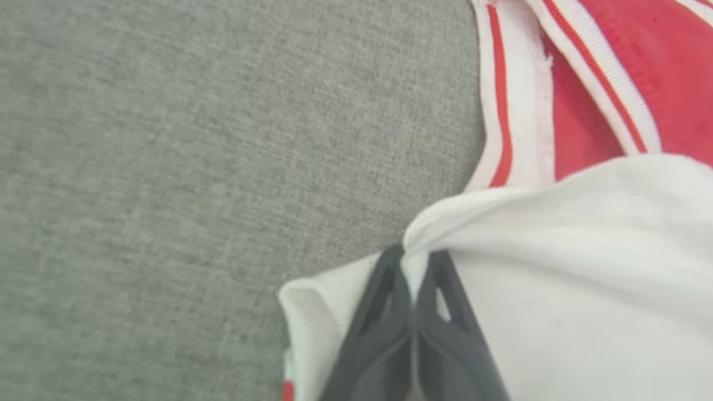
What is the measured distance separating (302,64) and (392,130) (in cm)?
2.7

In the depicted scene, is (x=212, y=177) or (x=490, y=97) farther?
(x=490, y=97)

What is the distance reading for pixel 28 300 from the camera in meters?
0.087

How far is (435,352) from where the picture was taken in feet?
0.242

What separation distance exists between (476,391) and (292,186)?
0.198 ft

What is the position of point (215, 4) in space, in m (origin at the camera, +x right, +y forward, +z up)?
(-0.034, 0.127, 0.048)

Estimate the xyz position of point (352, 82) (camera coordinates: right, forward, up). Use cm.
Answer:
(-0.1, 12.7, 3.0)

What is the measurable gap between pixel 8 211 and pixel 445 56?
0.355 ft

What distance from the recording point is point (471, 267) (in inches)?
4.10

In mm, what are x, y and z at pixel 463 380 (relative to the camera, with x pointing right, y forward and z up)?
(15, 68, -26)

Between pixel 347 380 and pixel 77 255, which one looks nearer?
pixel 347 380

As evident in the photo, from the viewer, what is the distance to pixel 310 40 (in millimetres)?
130

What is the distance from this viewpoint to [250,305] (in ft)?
0.310

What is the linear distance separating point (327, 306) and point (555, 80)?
10.2 centimetres

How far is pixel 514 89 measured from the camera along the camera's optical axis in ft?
0.456

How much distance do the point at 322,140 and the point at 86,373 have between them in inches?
2.52

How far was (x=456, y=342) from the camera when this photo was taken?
0.074 metres

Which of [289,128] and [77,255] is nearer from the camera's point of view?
[77,255]

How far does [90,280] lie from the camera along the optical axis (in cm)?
9.0

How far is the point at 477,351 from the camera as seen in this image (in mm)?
72

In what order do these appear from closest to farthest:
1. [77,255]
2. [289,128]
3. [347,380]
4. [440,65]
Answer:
[347,380]
[77,255]
[289,128]
[440,65]

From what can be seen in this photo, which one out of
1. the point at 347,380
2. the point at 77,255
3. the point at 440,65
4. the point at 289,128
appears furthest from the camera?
the point at 440,65

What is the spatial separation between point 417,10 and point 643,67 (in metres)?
0.075
